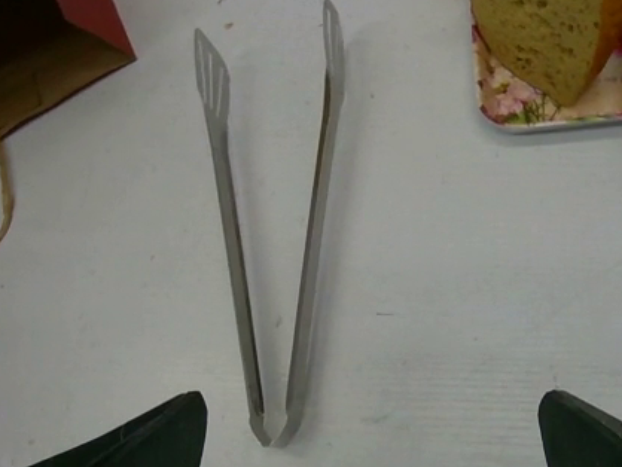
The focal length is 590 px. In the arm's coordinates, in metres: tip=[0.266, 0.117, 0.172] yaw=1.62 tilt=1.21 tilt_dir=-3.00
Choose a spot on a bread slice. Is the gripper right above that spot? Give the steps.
Bread slice: at (551, 6)
Where the gripper would land: (450, 447)
Error right in the image ~ 0.067 m
Error up in the image ~ 0.208 m
Image right, in the arm's axes = (cos(yaw), sin(yaw)) = (cos(1.62), sin(1.62)) = (-0.049, 0.999)
Image up, in the arm's axes = (-sin(yaw), cos(yaw)) = (-0.999, -0.049)
Move = error right * image right + error up * image up = 0.067 * (-0.049, 0.999) + 0.208 * (-0.999, -0.049) = (-0.211, 0.057) m
Target = tip + move = (0.266, 0.117) + (-0.211, 0.057) = (0.055, 0.174) m
Length of the move = sqrt((-0.211)**2 + 0.057**2) = 0.219 m
Lined up (within 0.02 m)? 0.219 >= 0.02, so no
